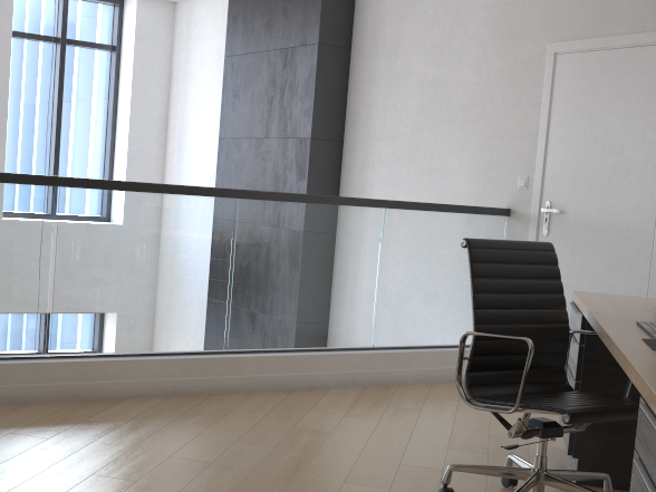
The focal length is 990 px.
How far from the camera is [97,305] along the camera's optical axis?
492 centimetres

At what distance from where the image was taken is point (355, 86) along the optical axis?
788 centimetres

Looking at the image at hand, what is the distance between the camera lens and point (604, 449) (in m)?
4.14

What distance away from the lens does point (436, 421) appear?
5.09 metres

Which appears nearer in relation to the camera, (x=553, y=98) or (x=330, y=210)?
(x=330, y=210)

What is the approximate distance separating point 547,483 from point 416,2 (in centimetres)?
450

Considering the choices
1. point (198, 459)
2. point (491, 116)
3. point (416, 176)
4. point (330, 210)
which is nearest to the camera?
point (198, 459)

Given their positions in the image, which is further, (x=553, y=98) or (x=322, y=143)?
(x=322, y=143)

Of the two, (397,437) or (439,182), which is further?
(439,182)

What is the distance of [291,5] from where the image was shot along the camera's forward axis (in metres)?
8.08

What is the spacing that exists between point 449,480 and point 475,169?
3.36 meters

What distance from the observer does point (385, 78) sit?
298 inches

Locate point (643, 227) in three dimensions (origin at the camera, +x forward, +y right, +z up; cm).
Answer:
(566, 174, 10)

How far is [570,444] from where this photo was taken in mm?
4163

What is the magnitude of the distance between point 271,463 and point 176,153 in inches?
267

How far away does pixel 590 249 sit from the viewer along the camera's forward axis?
234 inches

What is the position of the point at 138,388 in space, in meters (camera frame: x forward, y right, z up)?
(4.98, -0.96, -0.73)

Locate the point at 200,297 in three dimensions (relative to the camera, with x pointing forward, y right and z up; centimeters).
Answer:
(525, -68, -27)

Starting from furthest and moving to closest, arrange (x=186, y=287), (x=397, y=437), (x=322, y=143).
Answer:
(x=322, y=143), (x=186, y=287), (x=397, y=437)

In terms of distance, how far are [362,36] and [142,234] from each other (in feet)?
11.3

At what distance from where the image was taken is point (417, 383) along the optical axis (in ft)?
19.9

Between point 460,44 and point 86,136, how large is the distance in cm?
508

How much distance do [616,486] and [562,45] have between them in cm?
301
